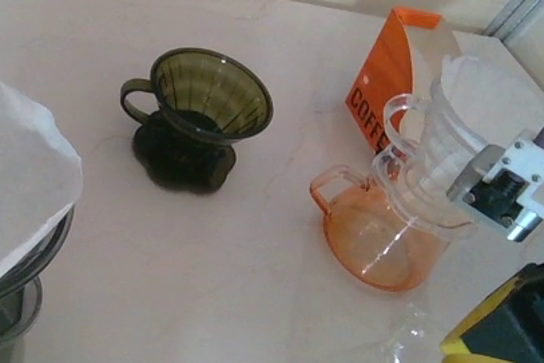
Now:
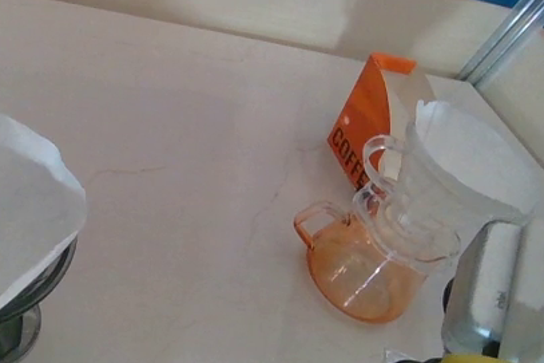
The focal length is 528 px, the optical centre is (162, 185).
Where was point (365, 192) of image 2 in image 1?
[385, 155]
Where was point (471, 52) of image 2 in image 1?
[499, 6]
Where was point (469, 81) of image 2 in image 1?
[497, 36]
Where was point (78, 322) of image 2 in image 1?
[86, 292]
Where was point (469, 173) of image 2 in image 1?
[498, 133]
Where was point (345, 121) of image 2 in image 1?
[364, 80]
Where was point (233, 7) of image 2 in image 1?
out of view
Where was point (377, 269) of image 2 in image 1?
[397, 236]
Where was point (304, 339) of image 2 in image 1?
[319, 308]
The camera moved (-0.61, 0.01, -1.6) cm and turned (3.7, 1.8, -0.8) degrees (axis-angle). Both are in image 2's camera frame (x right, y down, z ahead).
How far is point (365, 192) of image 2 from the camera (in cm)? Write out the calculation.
Same point in image 1: (385, 155)
Lens distortion: small
Without the rotation = (385, 155) rotated by (-3.7, -1.8, 0.8) degrees = (366, 192)
Disparity in x = 366 - 365 = 1 px, too small to triangulate
Depth ~ 45.2 cm
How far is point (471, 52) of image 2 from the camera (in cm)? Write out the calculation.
Same point in image 1: (499, 6)
Lens distortion: small
Without the rotation = (499, 6) rotated by (-3.7, -1.8, 0.8) degrees = (472, 51)
Disparity in x = 472 - 471 = 1 px, too small to triangulate
Depth ~ 91.4 cm
